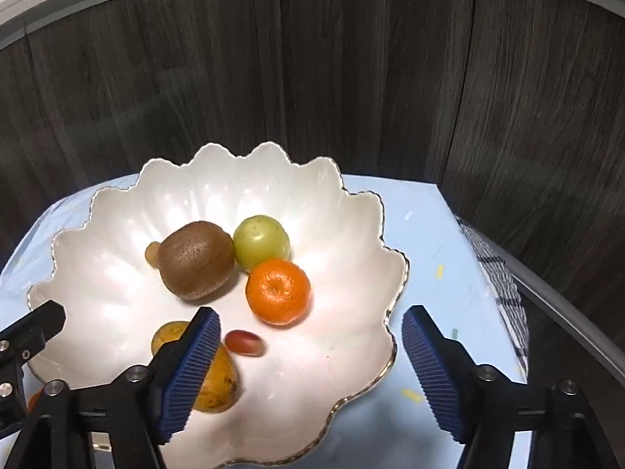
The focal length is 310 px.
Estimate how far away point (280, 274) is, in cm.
21.4
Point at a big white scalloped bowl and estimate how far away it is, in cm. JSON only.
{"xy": [318, 363], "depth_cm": 19.9}
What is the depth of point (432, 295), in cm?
24.5
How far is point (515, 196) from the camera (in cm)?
29.6
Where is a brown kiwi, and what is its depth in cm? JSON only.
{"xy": [195, 258], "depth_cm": 21.5}
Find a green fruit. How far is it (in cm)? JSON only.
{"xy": [259, 238], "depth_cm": 23.8}
